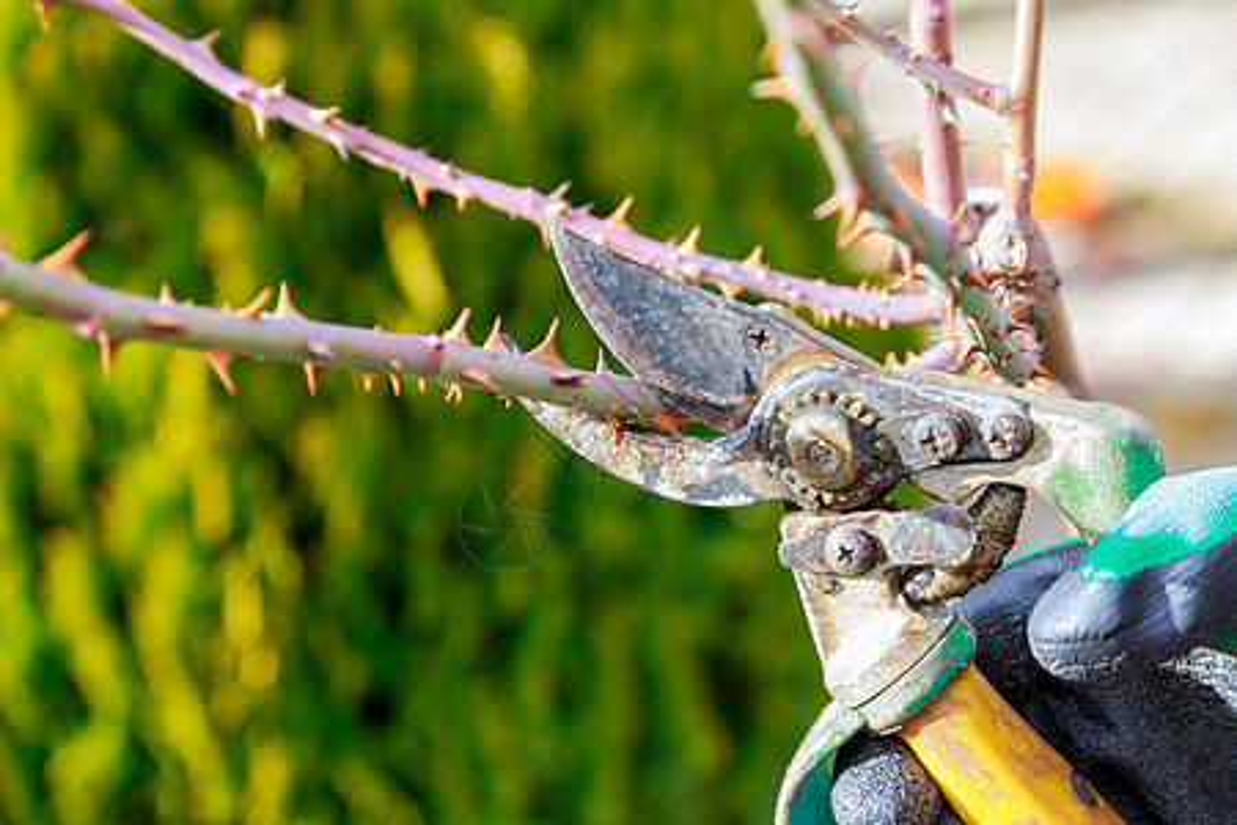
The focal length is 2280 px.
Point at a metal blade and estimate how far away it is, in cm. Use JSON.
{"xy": [688, 334], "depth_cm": 40.8}
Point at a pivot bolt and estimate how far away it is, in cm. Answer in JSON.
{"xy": [823, 449], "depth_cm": 40.4}
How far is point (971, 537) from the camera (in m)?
0.40
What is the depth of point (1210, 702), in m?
0.43
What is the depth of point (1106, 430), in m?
0.40
